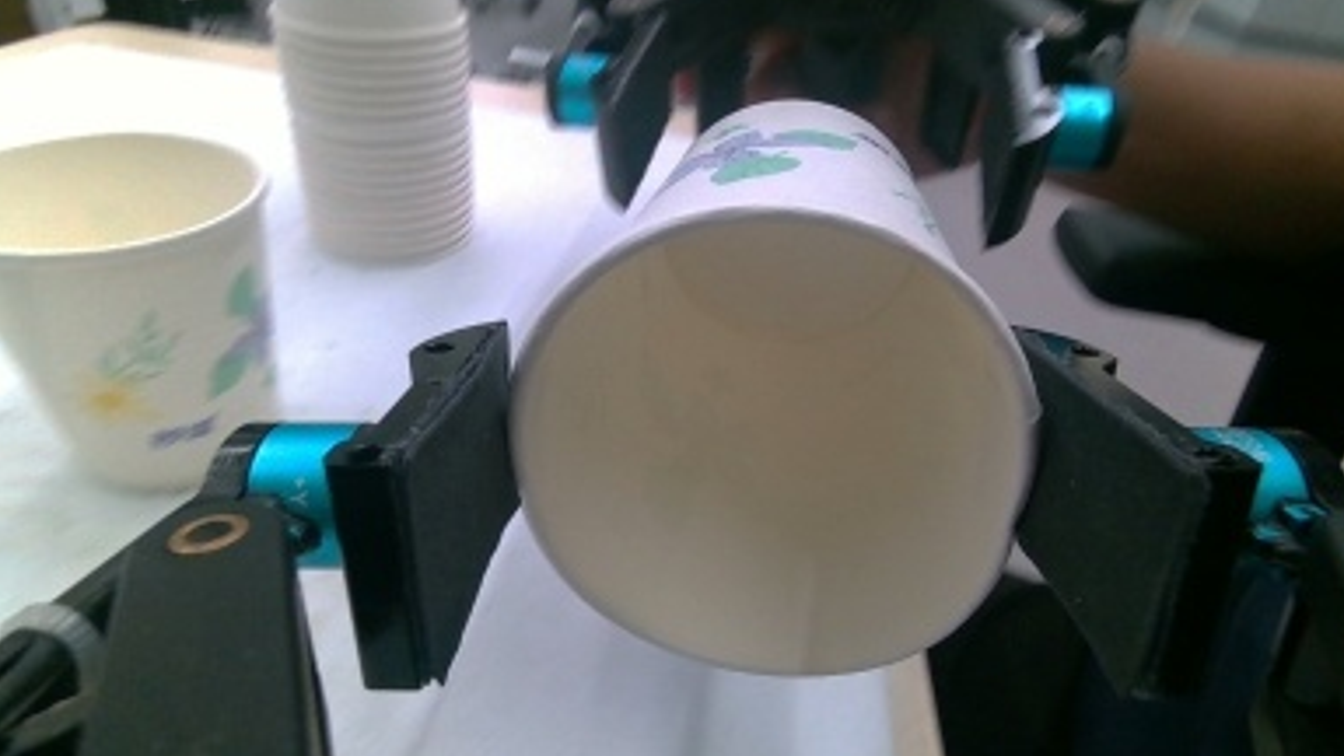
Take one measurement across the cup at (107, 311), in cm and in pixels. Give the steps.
Physical size ≈ 9.5 cm
Endpoints: (99, 134), (116, 480)
Apparent size = sqrt((116 - 99)^2 + (480 - 134)^2) = 346 px
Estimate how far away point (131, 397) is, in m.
0.188
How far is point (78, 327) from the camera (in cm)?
17.2
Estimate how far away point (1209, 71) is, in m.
0.289
